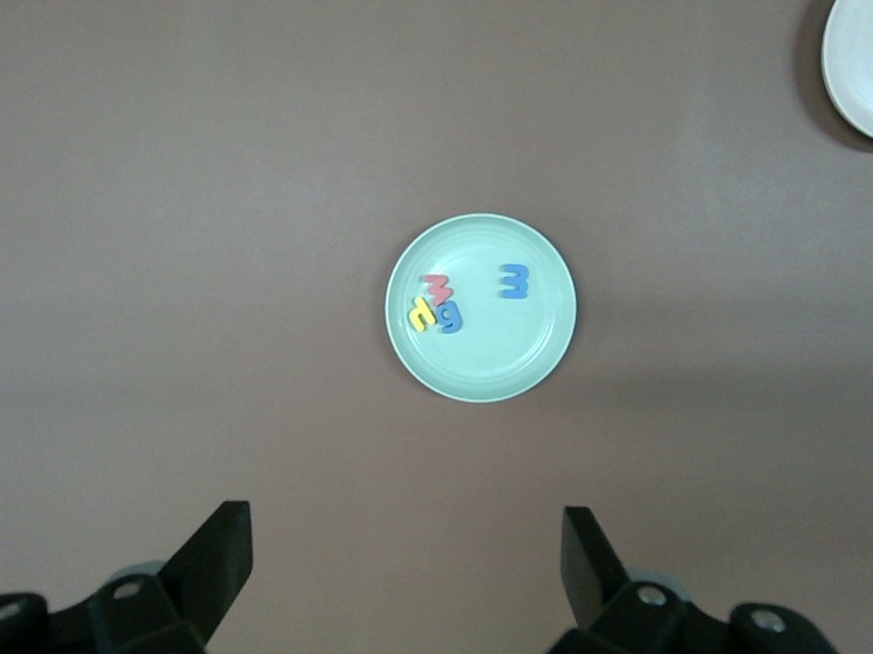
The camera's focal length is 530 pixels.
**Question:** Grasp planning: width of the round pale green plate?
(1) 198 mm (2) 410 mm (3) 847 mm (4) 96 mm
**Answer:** 1

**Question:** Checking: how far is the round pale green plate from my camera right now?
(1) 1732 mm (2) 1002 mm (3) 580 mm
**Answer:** 3

